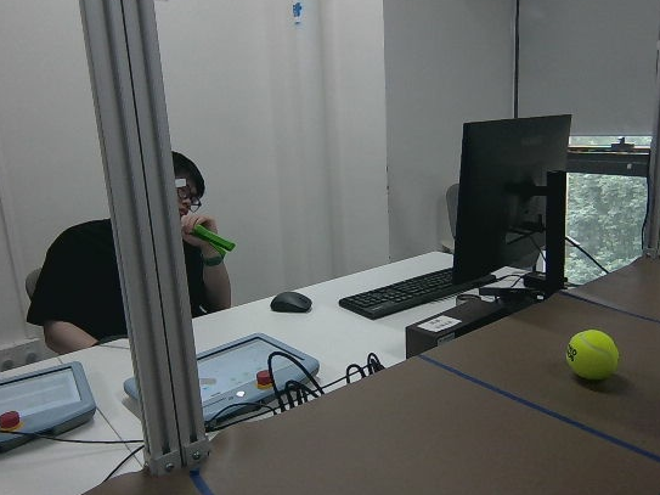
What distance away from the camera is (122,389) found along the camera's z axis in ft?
3.466

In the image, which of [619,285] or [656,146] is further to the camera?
[656,146]

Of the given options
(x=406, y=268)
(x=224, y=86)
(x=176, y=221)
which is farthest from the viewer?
(x=224, y=86)

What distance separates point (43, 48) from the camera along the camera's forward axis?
2208 mm

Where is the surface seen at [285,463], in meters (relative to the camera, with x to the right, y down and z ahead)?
(-0.050, 0.243, 0.632)

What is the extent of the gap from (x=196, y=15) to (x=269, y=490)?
7.822 ft

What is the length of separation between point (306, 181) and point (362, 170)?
343 mm

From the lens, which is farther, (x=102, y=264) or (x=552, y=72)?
(x=552, y=72)

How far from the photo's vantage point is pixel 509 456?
0.620 meters

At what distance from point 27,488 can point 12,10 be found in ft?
6.445

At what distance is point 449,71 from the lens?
2.650 metres

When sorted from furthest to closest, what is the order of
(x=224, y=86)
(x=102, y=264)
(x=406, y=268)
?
1. (x=224, y=86)
2. (x=406, y=268)
3. (x=102, y=264)

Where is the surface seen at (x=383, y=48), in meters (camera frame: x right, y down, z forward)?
(0.226, -0.839, 2.385)

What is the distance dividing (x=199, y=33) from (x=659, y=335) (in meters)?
2.273

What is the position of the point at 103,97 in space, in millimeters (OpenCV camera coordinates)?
(-212, -140, 537)

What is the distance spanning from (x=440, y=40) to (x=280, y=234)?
1229 mm

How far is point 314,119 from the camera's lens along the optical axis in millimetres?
2707

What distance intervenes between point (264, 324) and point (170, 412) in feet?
2.365

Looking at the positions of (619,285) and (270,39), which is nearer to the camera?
(619,285)

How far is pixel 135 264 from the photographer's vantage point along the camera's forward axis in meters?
0.576

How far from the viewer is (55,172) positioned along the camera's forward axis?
7.538 ft

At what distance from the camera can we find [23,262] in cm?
227.5

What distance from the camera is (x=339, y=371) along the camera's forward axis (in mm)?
1072
